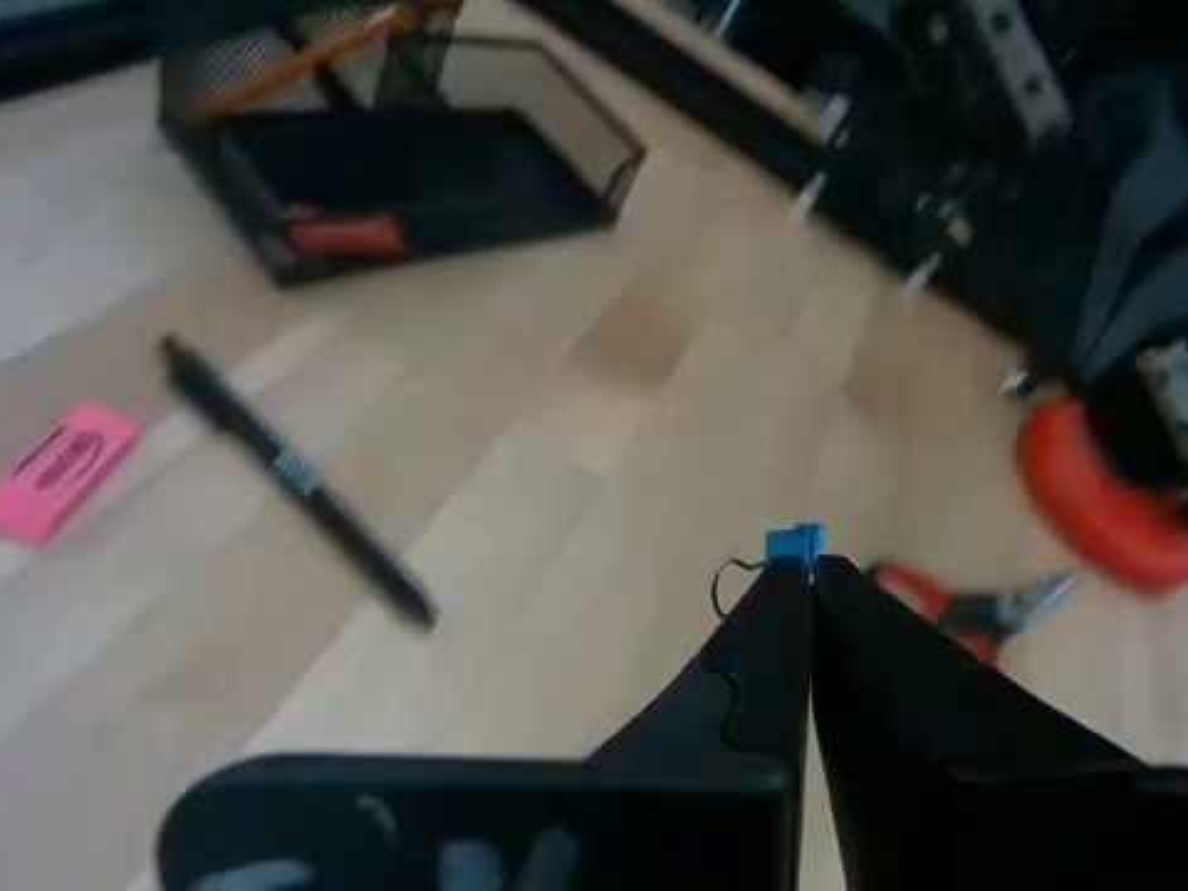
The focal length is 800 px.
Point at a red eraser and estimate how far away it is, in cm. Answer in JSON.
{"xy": [33, 498], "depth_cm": 23.6}
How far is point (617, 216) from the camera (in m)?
0.469
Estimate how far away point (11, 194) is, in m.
0.299
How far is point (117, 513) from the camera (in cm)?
24.9
